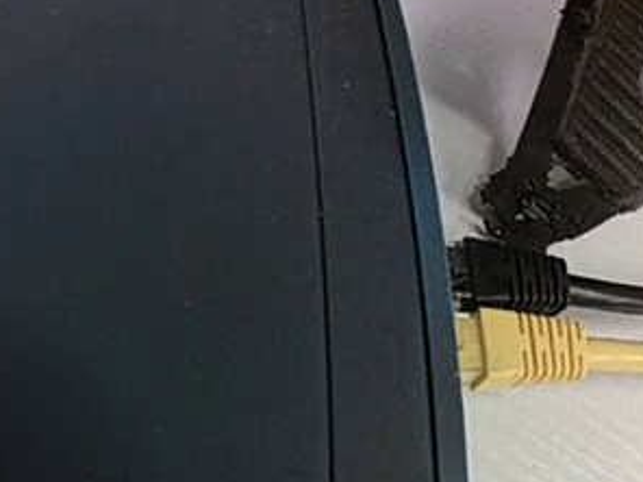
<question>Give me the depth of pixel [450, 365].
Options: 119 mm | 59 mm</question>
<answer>119 mm</answer>
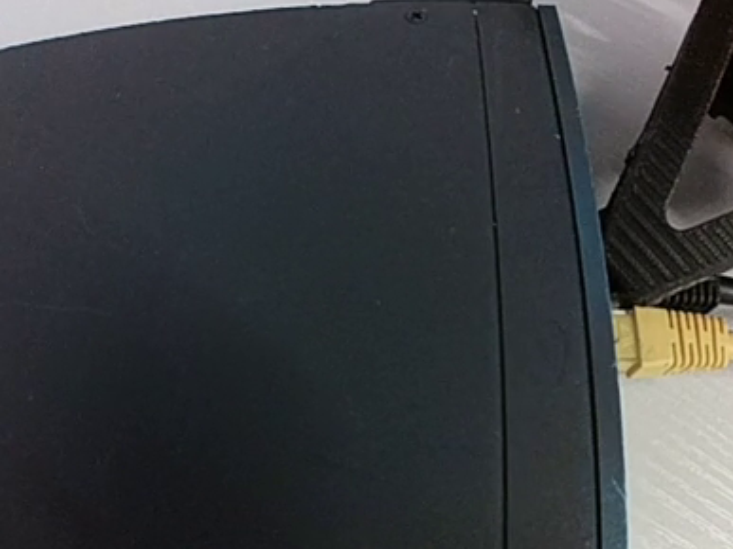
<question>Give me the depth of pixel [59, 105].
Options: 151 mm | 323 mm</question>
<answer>151 mm</answer>
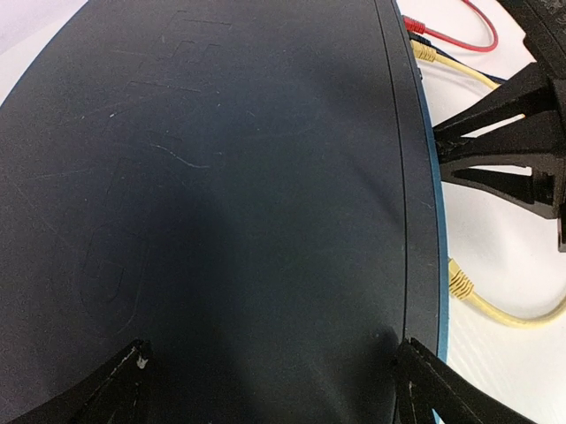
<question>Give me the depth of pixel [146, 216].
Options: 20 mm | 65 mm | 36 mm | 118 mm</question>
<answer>118 mm</answer>
